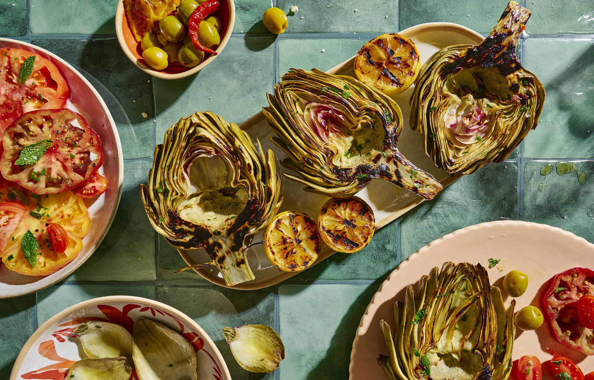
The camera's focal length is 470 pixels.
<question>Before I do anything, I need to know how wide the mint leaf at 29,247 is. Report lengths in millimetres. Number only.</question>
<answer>15</answer>
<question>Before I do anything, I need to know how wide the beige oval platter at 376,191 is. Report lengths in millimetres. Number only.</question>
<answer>152</answer>
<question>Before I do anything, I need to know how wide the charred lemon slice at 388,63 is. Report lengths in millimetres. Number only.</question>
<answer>54</answer>
